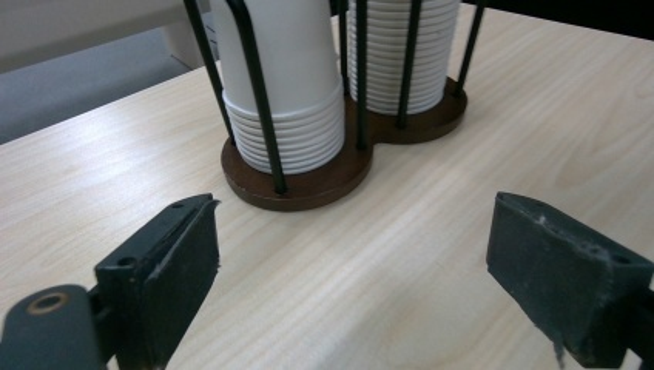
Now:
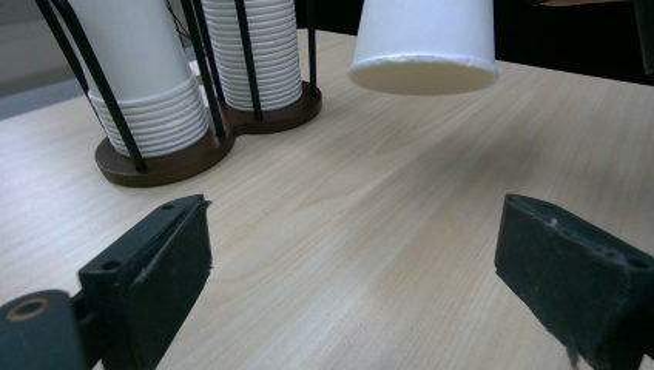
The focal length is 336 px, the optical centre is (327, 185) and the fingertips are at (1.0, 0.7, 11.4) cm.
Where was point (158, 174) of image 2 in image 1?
[302, 200]
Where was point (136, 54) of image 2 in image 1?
[296, 61]
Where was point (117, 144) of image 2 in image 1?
[252, 157]
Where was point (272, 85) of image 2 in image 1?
[422, 86]
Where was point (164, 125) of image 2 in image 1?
[310, 141]
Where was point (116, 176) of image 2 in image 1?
[254, 198]
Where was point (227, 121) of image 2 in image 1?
[368, 130]
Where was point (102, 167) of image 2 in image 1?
[234, 183]
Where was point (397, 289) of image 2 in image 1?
out of view
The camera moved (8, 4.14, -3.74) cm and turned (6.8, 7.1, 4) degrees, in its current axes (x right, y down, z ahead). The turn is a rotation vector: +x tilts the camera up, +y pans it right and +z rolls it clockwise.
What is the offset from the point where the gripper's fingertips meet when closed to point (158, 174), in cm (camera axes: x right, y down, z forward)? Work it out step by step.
Same point in image 1: (302, 200)
Lens distortion: small
Corrected for the turn = (302, 200) rotated by (-6.8, -7.1, -4) degrees = (261, 244)
Parallax in x = 261 - 158 = 103 px
Pixels from centre = 261 - 327 = -66 px
Depth = (focal length * move right - pixels from centre * move ahead) / parallax = (336 * 8 - (-66) * (-3.74)) / 103 = (2688 - 246.84) / 103 = 2441.16 / 103 = 23.7 cm
Right of the camera = (x - centre x) * depth / focal length = (158 - 327) * 23.7 / 336 = -11.9 cm
Down from the camera = (y - centre y) * depth / focal length = (174 - 185) * 23.7 / 336 = -0.8 cm
Offset = (right, down, depth) - fingertips = (-11.9, -0.8, 23.7) - (1.0, 0.7, 11.4) = (-12.9, -1.5, 12.3) cm
If I closed now, would that point be between the fingertips? no
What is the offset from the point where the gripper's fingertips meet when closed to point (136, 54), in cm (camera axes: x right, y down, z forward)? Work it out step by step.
Same point in image 1: (296, 61)
Lens distortion: small
Corrected for the turn = (296, 61) rotated by (-6.8, -7.1, -4) degrees = (248, 106)
Parallax in x = 248 - 136 = 112 px
Pixels from centre = 248 - 327 = -79 px
Depth = (focal length * move right - pixels from centre * move ahead) / parallax = (336 * 8 - (-79) * (-3.74)) / 112 = (2688 - 295.46) / 112 = 2392.54 / 112 = 21.4 cm
Right of the camera = (x - centre x) * depth / focal length = (136 - 327) * 21.4 / 336 = -12.2 cm
Down from the camera = (y - centre y) * depth / focal length = (54 - 185) * 21.4 / 336 = -8.3 cm
Offset = (right, down, depth) - fingertips = (-12.2, -8.3, 21.4) - (1.0, 0.7, 11.4) = (-13.2, -9.0, 10.0) cm
If I closed now, would that point be between the fingertips? no
